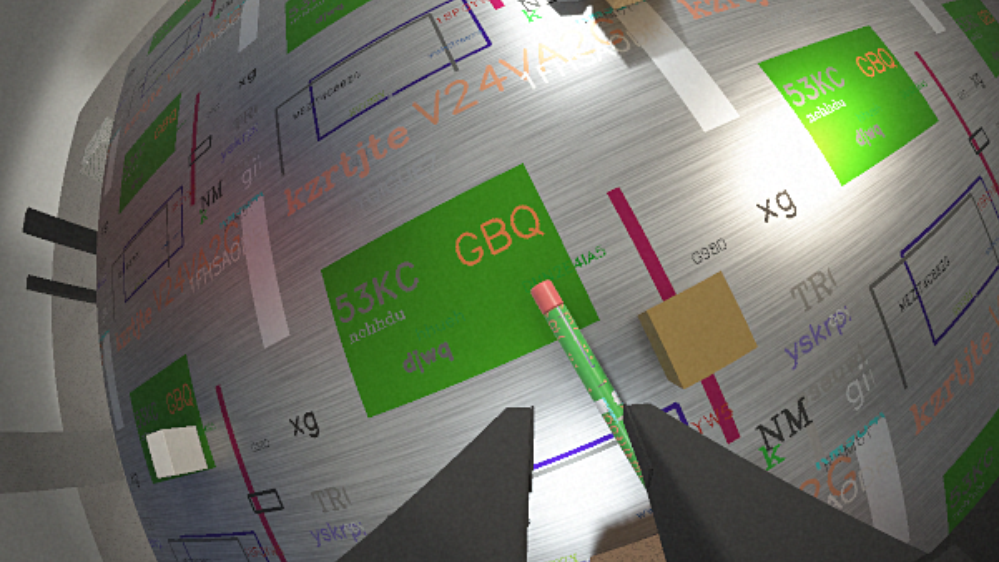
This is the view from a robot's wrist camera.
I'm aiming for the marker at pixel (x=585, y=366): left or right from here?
Right!
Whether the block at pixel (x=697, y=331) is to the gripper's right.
yes
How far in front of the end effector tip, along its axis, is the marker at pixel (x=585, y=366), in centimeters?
The marker at pixel (x=585, y=366): 7.4 cm.
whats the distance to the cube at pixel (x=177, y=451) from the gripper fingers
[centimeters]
Estimated at 29.8 cm.
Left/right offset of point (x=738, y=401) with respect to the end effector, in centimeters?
For point (x=738, y=401): 8.7 cm to the right.
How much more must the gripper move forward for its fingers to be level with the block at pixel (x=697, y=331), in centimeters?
About 5.0 cm along the axis.
